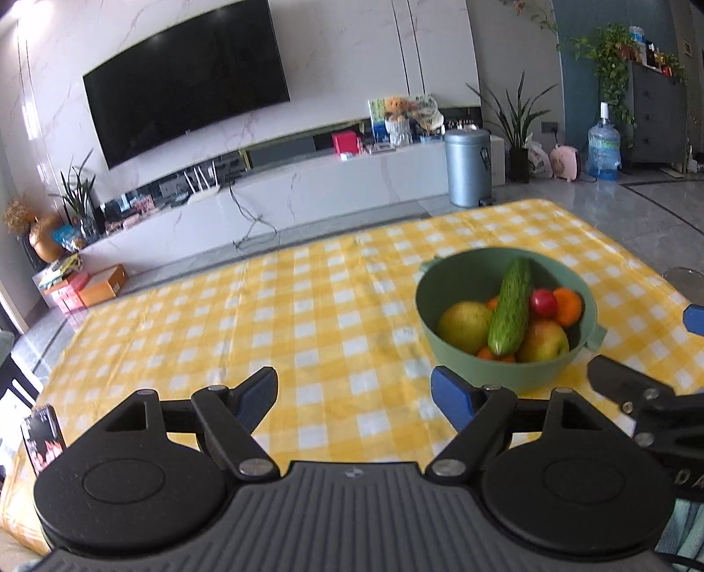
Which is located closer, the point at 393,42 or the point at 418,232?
the point at 418,232

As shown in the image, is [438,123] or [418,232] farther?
[438,123]

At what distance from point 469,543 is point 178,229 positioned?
6.575 feet

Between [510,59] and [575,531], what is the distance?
248.9cm

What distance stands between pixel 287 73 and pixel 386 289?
1.682 meters

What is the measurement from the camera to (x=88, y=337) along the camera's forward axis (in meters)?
0.542

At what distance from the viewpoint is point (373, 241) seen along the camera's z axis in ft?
2.041

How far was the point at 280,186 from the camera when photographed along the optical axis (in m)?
1.690

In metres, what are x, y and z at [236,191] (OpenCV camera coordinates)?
(-0.635, -0.560, 1.658)

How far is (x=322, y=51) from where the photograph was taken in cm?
149.4

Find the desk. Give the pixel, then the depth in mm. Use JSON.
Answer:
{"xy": [264, 317], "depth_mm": 490}

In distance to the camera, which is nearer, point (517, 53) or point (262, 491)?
point (262, 491)

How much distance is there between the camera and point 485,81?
1699 millimetres

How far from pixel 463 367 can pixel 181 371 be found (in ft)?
1.238

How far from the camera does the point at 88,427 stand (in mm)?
343

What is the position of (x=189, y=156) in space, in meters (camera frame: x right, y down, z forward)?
(-1.005, -0.845, 1.711)

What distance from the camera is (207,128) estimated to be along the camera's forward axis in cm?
163.4

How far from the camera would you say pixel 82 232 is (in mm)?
1645
